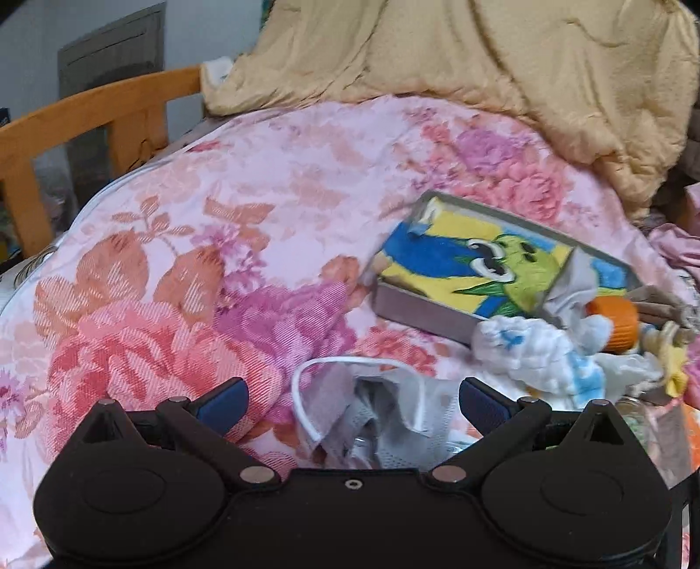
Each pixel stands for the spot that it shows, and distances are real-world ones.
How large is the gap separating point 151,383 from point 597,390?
0.306 m

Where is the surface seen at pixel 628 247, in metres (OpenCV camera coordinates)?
(0.508, -0.101, 0.440)

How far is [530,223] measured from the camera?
0.416 metres

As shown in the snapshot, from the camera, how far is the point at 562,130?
476 millimetres

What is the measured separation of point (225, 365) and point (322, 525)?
0.493 ft

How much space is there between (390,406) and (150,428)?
95 mm

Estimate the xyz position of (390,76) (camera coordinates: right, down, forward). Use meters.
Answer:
(0.074, -0.461, 0.551)

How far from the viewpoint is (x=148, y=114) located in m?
0.374

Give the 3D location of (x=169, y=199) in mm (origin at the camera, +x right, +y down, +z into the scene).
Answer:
(-147, -82, 223)

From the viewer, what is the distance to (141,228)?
0.635 ft

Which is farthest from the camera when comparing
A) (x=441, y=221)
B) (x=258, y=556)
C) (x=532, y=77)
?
(x=532, y=77)

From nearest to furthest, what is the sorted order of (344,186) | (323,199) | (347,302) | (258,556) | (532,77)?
(258,556) < (347,302) < (323,199) < (344,186) < (532,77)

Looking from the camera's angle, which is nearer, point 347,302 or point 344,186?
point 347,302

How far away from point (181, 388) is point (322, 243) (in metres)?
0.186

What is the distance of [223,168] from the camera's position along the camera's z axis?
27.5cm

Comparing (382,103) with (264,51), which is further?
(264,51)

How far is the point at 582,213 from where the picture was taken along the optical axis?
0.484 meters

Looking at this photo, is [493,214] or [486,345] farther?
[493,214]

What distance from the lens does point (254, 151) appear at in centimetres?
32.5

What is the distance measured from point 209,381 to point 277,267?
11.2 cm

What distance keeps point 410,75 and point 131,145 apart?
53.2 centimetres

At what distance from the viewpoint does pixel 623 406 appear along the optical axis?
0.191 metres

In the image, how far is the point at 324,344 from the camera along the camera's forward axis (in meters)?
0.249
